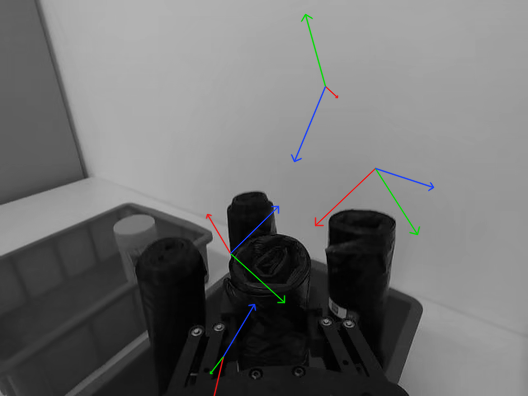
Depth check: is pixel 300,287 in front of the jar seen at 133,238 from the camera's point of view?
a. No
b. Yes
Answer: b
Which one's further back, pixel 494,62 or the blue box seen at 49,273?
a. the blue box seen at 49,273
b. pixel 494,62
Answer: a
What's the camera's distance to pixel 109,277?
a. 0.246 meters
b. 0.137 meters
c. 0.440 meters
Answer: c
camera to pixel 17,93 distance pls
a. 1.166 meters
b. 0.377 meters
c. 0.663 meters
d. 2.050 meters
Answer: c
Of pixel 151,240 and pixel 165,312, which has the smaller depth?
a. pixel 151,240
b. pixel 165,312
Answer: b
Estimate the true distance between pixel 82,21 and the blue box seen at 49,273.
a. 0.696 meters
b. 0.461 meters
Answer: b
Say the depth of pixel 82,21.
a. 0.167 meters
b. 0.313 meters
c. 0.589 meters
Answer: c
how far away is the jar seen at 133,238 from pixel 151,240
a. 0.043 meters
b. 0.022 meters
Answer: b
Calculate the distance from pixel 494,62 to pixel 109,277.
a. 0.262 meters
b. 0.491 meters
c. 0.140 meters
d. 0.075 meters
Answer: b
